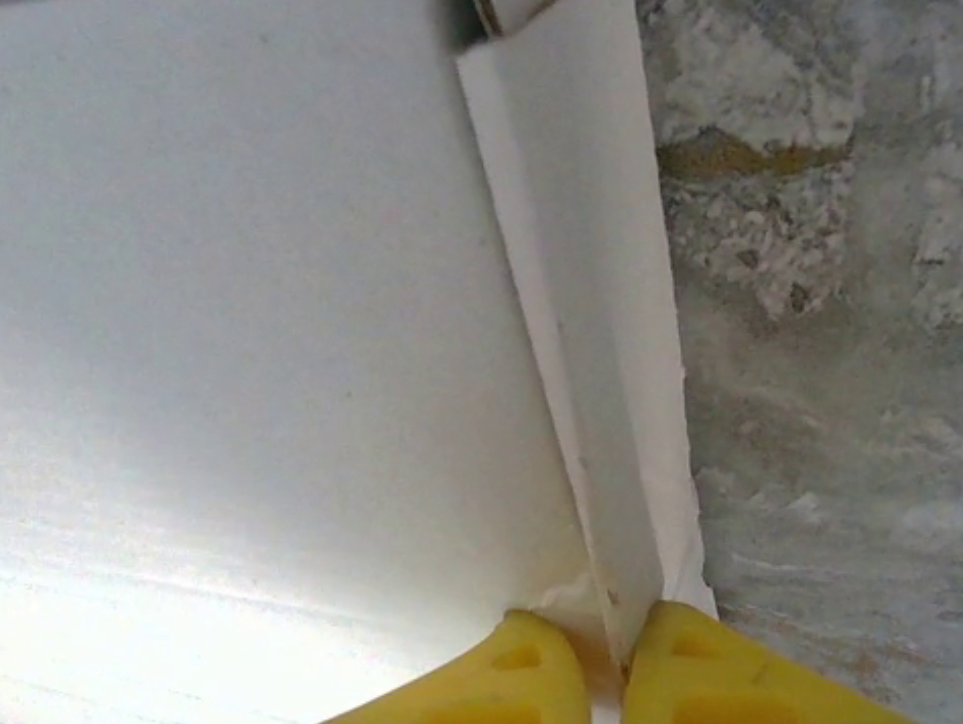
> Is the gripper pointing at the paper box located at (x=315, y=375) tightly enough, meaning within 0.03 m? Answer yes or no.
No
